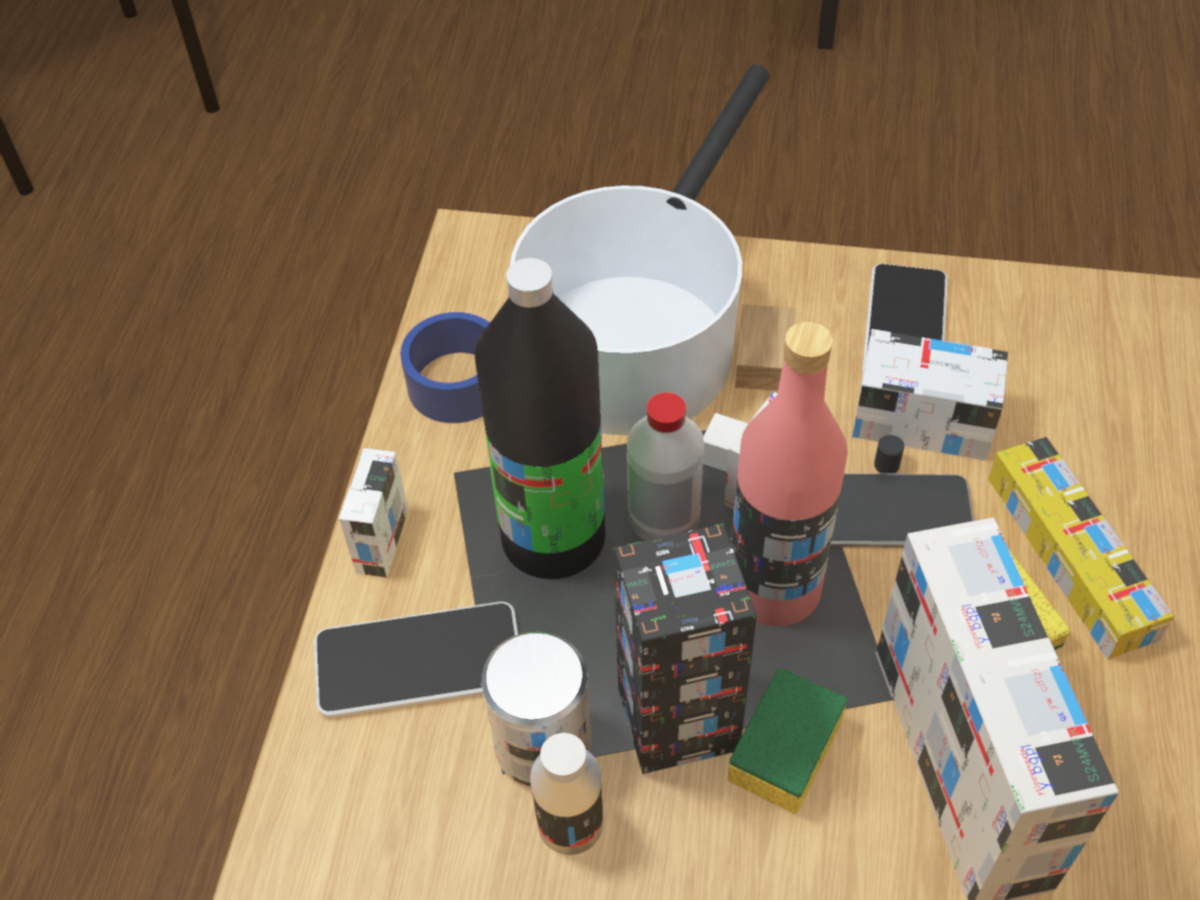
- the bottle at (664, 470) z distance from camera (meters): 1.09
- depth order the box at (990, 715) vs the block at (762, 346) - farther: block
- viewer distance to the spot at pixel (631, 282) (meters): 1.35
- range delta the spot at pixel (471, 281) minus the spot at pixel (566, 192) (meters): -1.18
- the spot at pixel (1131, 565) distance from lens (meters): 1.10
